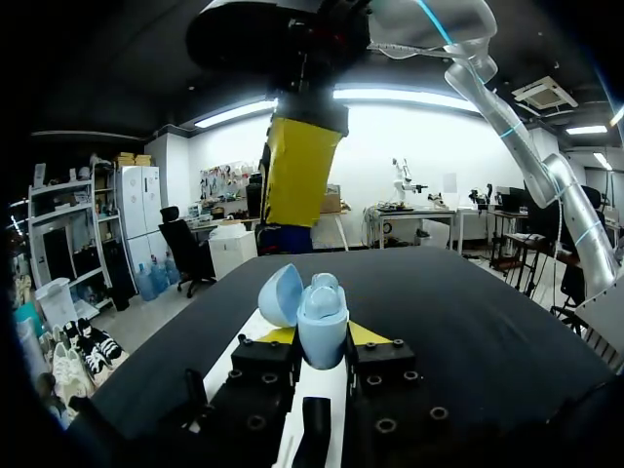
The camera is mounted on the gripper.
**Depth of point (233, 289) from the viewer?**
17.5 inches

**Assess if point (260, 84) is at a larger distance from the camera than point (290, 313). True or false?**
True

**Check which of point (278, 139) and point (433, 375) is farther from the camera.**
Point (433, 375)

**I'd like to know how much farther point (216, 151) is than point (214, 109) from where the camera is.**
22.3 inches

**I want to know how far point (233, 289) is from point (278, 139).**
17.9 inches

**dist point (260, 84) to point (433, 375)?**
139.1 inches

